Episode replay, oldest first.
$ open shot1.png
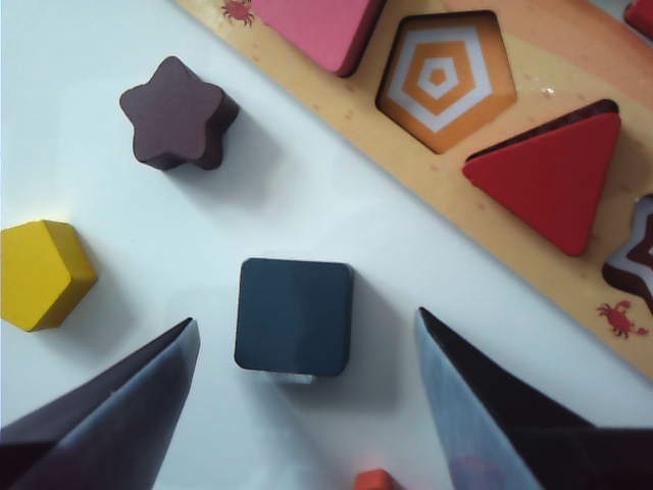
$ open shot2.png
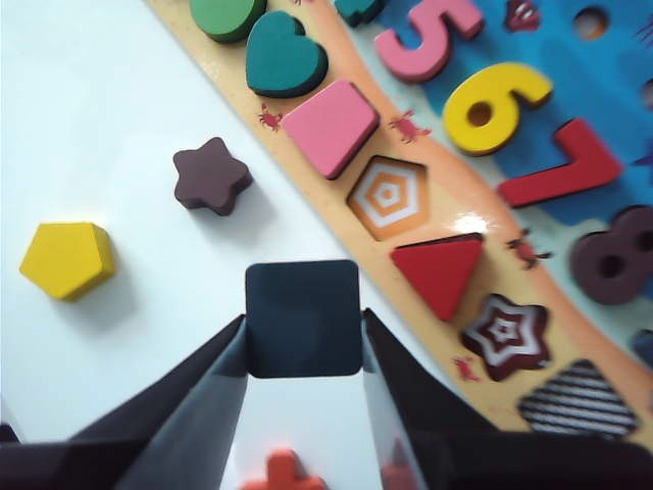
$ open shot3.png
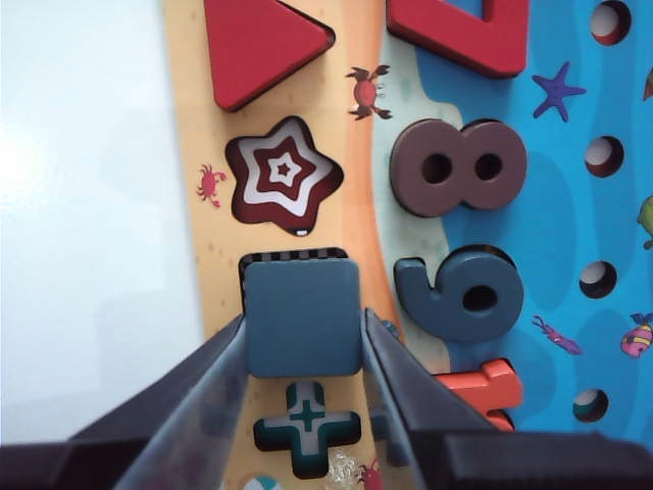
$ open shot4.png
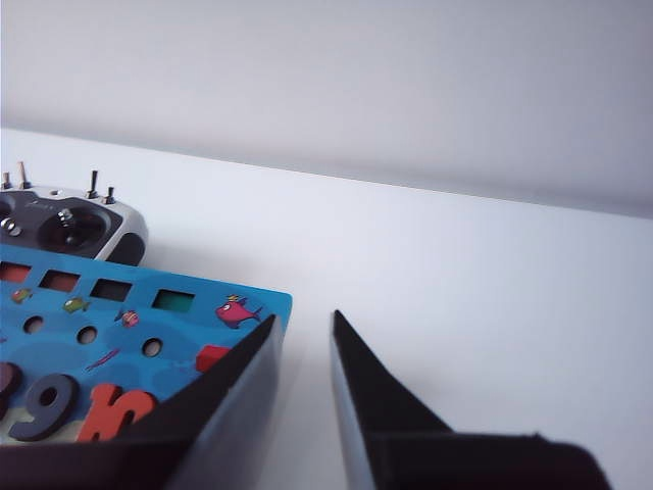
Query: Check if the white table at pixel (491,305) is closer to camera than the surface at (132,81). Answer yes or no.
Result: Yes
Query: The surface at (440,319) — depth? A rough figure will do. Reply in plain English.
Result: From where the picture was taken, the surface at (440,319) is about 38 cm away.
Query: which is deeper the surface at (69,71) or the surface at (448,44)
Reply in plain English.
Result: Depth comparison of the surface at (69,71) and the surface at (448,44): the farther is the surface at (69,71).
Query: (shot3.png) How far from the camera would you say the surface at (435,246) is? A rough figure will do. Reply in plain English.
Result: The range from the camera to the surface at (435,246) is 14 cm.
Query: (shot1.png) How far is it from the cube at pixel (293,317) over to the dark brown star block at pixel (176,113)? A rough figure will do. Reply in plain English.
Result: Taking depth into account, the cube at pixel (293,317) and the dark brown star block at pixel (176,113) are 7 cm apart.
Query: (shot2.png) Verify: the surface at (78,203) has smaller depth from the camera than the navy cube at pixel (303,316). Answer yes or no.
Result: No
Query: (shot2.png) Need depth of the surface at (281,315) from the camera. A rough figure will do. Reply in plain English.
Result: From where the picture was taken, the surface at (281,315) is about 13 cm away.
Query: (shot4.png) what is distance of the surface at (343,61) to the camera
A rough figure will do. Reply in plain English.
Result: The surface at (343,61) has a depth from the camera of 48 cm.
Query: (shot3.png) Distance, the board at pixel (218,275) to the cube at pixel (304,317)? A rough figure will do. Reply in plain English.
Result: Taking depth into account, the board at pixel (218,275) and the cube at pixel (304,317) are 3 cm apart.
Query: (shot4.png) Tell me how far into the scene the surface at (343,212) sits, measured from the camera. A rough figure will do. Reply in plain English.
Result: The surface at (343,212) sits 50 cm from the camera.
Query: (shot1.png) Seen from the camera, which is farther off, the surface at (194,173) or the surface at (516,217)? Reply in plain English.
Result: Looking at the surface at (194,173) and the surface at (516,217), the one further back is the surface at (194,173).
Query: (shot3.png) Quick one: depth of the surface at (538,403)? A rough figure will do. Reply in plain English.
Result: The surface at (538,403) sits 16 cm from the camera.
